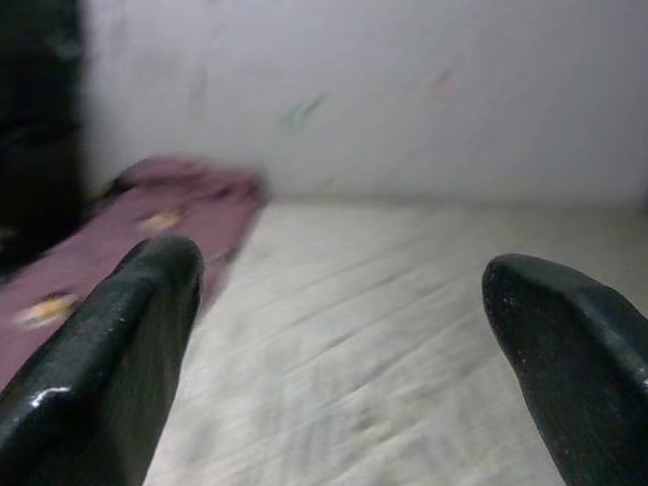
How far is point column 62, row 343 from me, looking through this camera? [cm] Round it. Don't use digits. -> six centimetres
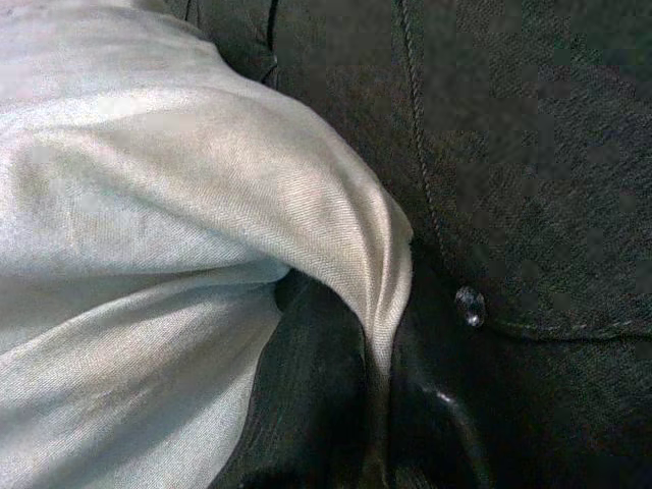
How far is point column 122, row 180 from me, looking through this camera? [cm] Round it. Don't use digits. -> seven centimetres
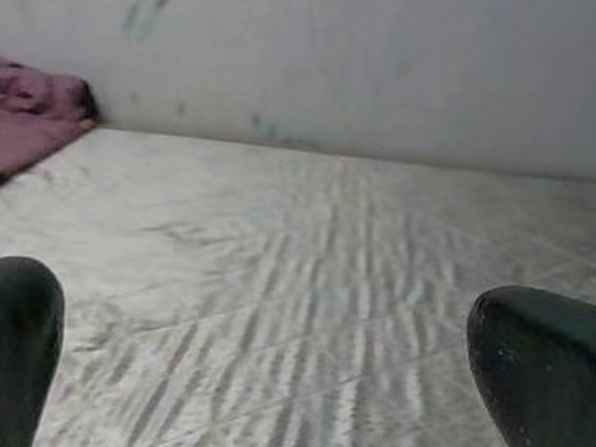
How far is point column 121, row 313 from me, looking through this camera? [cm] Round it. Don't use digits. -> eighty-one centimetres
